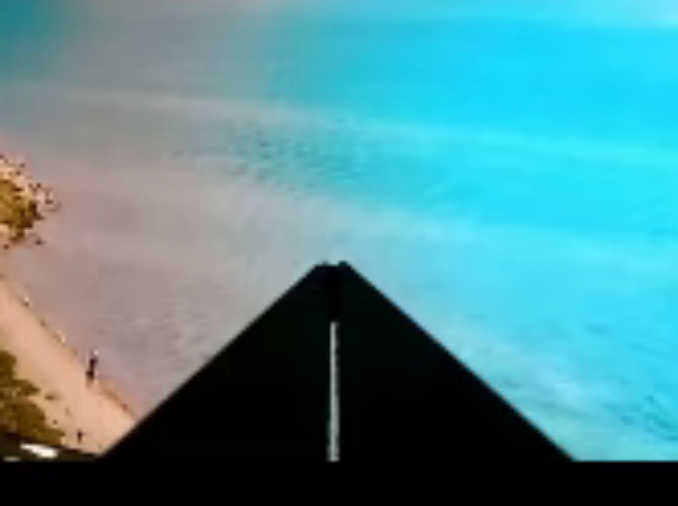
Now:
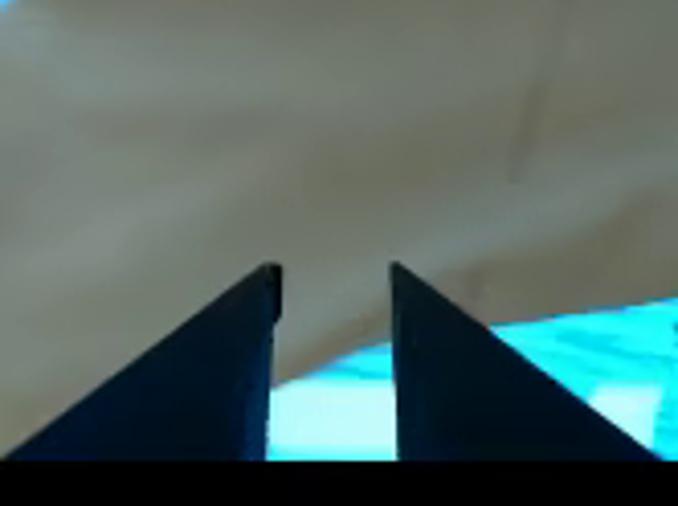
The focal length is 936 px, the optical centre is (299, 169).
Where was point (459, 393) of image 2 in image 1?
on the gripper
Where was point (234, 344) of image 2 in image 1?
on the gripper
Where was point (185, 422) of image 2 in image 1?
on the gripper
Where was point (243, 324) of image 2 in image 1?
on the gripper
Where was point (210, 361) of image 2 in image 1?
on the gripper
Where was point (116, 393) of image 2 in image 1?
on the gripper
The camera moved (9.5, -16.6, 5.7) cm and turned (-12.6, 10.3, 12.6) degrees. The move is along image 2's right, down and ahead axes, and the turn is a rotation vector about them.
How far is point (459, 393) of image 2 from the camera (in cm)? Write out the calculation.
In image 1: it moves with the camera, so can't triangulate
Depth ~ 11.6 cm
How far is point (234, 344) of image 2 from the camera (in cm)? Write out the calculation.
In image 1: it moves with the camera, so can't triangulate
Depth ~ 13.0 cm
